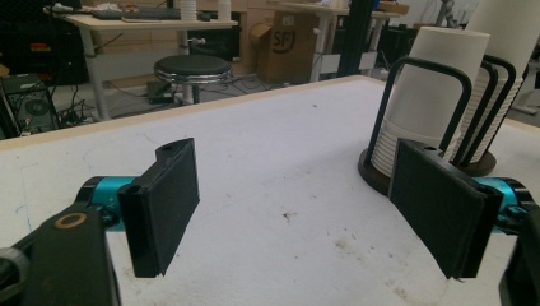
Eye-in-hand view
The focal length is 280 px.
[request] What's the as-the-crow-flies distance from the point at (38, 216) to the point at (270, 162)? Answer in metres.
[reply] 0.214 m.
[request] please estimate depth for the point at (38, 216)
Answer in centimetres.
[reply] 22.0 cm.
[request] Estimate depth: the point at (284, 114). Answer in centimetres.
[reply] 44.4 cm.
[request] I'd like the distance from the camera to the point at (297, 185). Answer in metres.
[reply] 0.283 m.
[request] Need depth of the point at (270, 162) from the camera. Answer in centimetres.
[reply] 31.7 cm.
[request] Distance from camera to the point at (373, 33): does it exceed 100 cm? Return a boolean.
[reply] True
